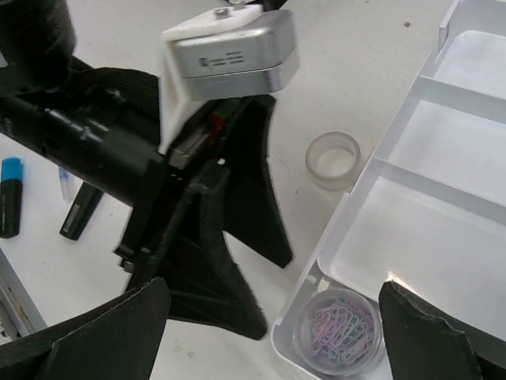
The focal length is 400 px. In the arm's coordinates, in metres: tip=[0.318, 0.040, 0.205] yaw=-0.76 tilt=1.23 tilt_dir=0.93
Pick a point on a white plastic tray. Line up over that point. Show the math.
White plastic tray: pixel (480, 204)
Spot straight below the gripper: (342, 333)
Offset right in the image ≈ 0.107 m
Offset up in the image ≈ 0.101 m
Image right, in the arm's axes = (cos(yaw), sin(yaw)) = (cos(-0.76), sin(-0.76)) = (0.725, -0.689)
Image up, in the arm's axes = (-sin(yaw), cos(yaw)) = (0.689, 0.725)
Move = offset right · image right + offset up · image up = 0.107 · (0.725, -0.689) + 0.101 · (0.689, 0.725) = (0.147, 0.000) m
Goal = tip + move = (0.318, 0.040) + (0.147, 0.000) = (0.465, 0.040) m
Distance to move = √(0.147² + 0.000²) = 0.147 m
Lined up before the move (within 0.02 m)? 0.147 ≥ 0.02, so no
